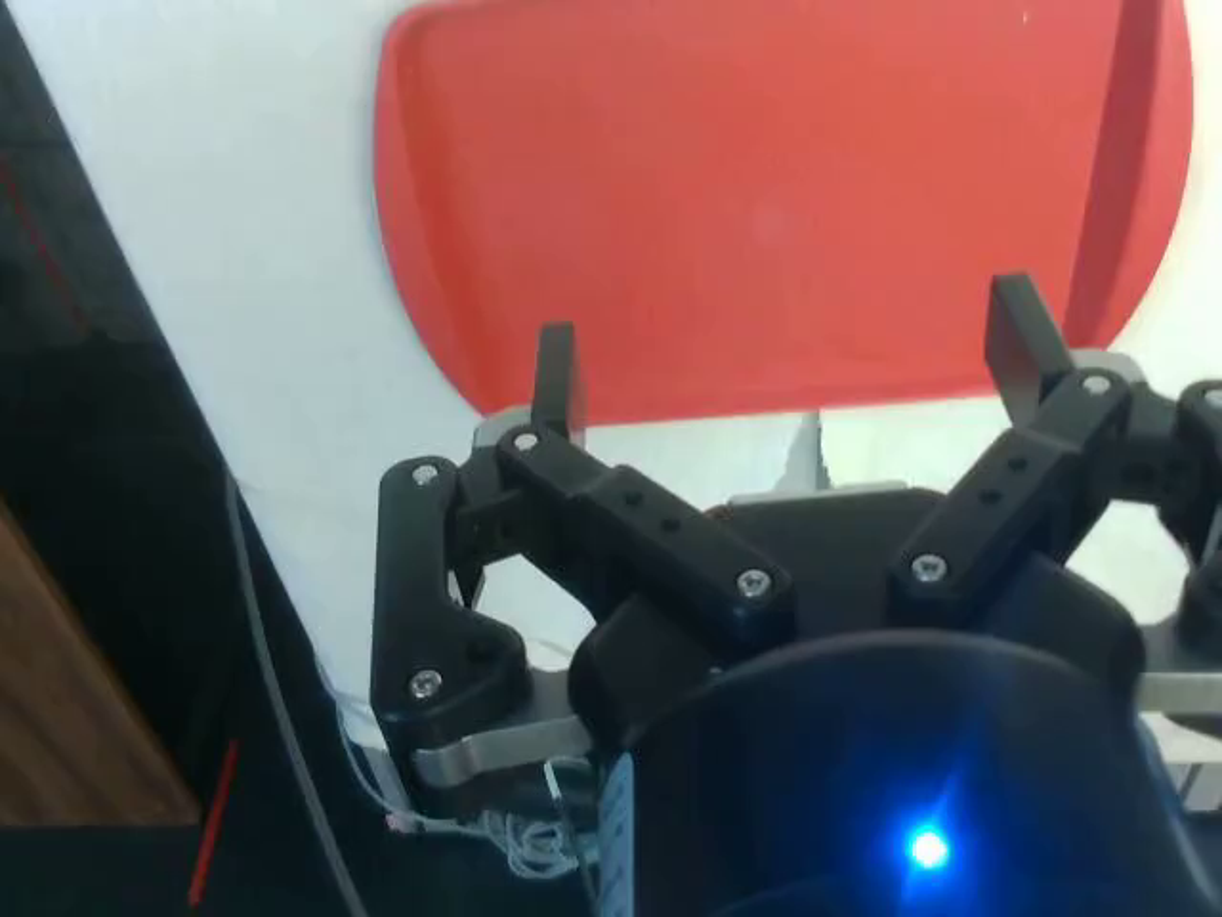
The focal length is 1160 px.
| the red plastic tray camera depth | 60 centimeters |
